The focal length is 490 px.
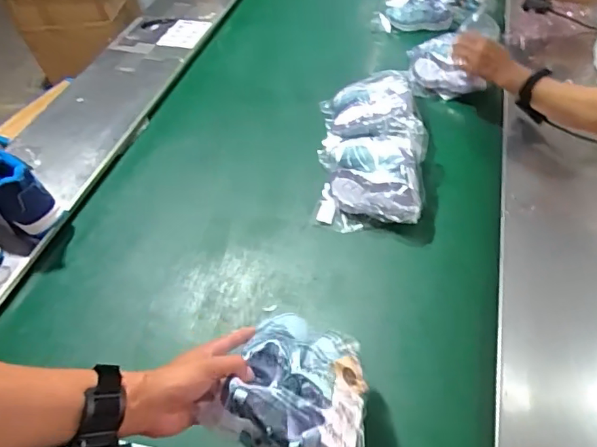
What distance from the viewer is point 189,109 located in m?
1.186

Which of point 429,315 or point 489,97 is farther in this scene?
point 489,97

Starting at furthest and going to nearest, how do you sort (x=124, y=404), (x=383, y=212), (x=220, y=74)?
(x=220, y=74), (x=383, y=212), (x=124, y=404)

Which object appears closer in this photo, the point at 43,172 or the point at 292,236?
the point at 292,236

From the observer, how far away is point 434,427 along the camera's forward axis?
25.74 inches

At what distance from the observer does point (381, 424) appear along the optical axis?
656mm

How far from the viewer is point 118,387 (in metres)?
0.509

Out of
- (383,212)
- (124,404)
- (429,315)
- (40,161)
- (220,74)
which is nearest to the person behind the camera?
(124,404)

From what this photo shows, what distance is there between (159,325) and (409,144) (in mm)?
530

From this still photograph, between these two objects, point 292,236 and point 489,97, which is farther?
point 489,97

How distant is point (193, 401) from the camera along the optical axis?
55.9cm

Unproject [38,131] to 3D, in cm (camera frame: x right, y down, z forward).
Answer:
(-57.1, -20.6, 115.7)

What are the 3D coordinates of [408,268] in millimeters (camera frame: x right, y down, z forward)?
(186, 75, 806)

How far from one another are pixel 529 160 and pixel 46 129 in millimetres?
1062

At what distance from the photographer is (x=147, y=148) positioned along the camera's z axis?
111.5 centimetres

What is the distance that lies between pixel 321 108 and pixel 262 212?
0.305 meters

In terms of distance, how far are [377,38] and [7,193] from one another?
0.937m

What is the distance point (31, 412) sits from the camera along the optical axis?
1.528 ft

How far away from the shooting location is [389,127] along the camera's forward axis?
923 millimetres

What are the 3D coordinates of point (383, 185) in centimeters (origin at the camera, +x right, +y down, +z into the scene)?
(15.0, -6.7, 83.8)

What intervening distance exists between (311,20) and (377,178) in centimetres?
77.8

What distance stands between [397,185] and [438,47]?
46.4cm

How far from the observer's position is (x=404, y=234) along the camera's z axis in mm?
864
